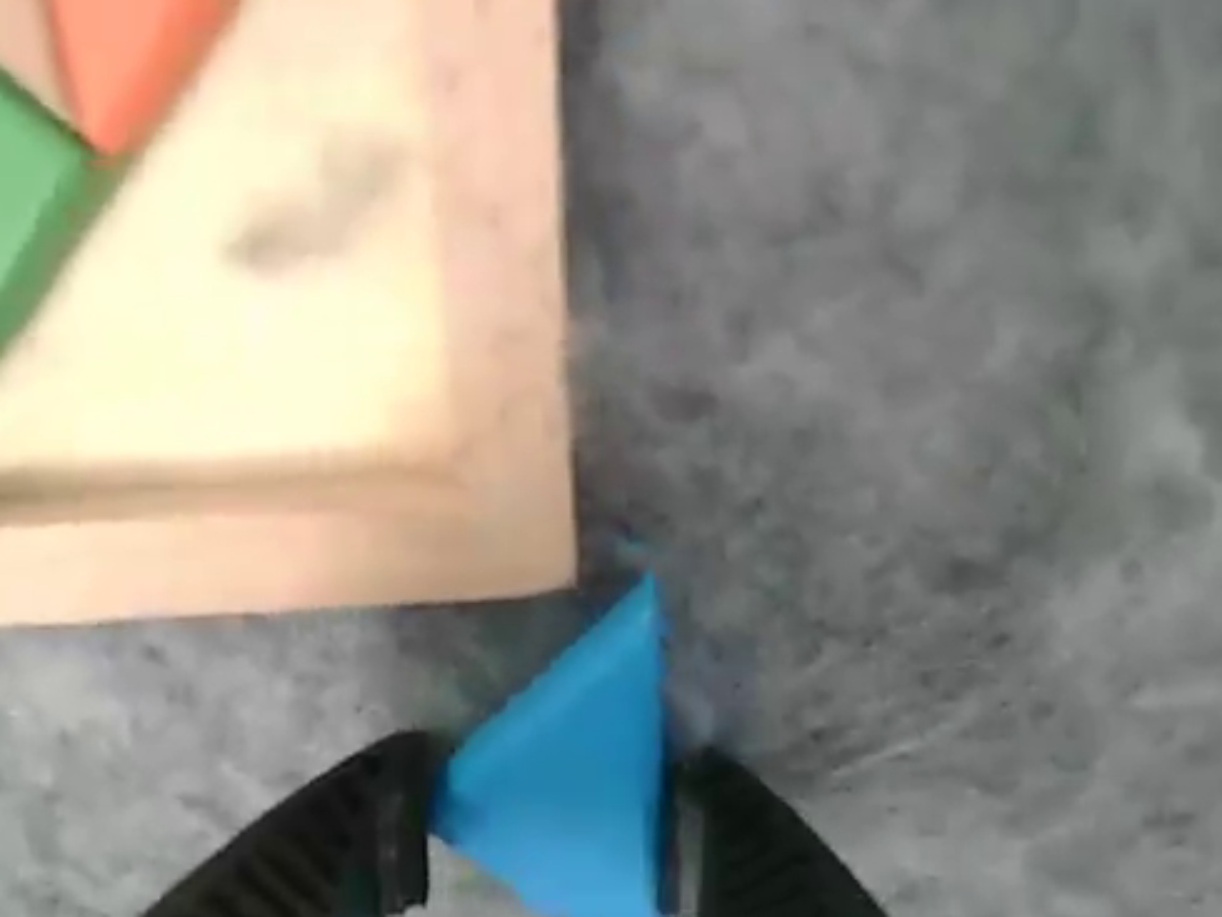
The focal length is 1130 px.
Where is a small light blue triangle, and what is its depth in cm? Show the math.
Position in the image: (573, 750)
Edge pixels: (438, 779), (663, 779)
Apparent size = 663 - 438 = 225 px
True size: about 2.4 cm
Distance from the camera = focal length * true size / apparent size = 1130 * 2.4 / 225 = 12.1 cm
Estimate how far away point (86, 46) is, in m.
0.097
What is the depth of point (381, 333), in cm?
11.6
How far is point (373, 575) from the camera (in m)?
0.116
